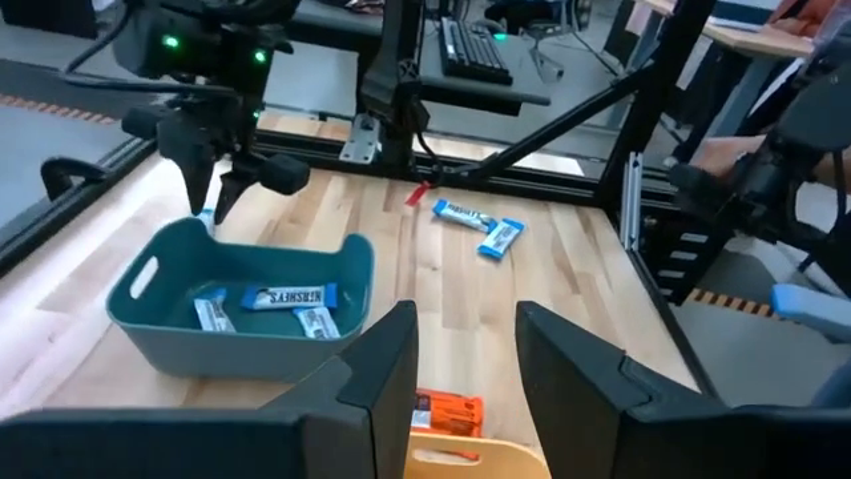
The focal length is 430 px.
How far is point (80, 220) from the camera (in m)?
0.508
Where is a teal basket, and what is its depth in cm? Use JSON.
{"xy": [267, 351], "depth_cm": 33.9}
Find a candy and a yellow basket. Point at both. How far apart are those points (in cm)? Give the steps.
Candy: pixel (285, 297), depth: about 44.4 cm
Yellow basket: pixel (507, 458), depth: about 28.8 cm
Offset in the image plane: about 22.0 cm
Depth offset = 44.4 - 28.8 = 15.6 cm
Straight-line distance = sqrt(offset in the image plane^2 + depth offset^2) = sqrt(22.0^2 + 15.6^2) = 27.0 cm
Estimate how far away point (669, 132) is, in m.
3.561
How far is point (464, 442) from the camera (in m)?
0.286
